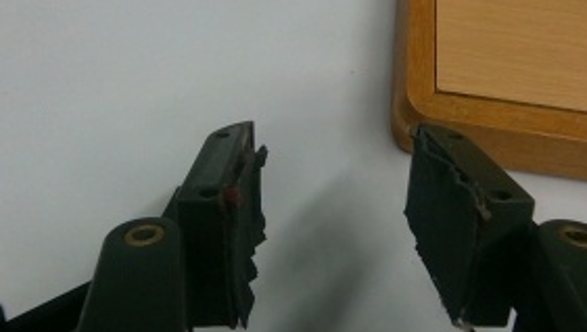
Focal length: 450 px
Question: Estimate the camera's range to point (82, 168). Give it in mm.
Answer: 127 millimetres

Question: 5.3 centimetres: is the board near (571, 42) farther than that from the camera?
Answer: yes

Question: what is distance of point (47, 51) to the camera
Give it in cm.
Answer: 14.5 centimetres

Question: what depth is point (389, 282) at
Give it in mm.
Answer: 116 millimetres

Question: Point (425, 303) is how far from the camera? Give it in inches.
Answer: 4.5 inches

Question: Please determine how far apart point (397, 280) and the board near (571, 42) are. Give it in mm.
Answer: 83 millimetres

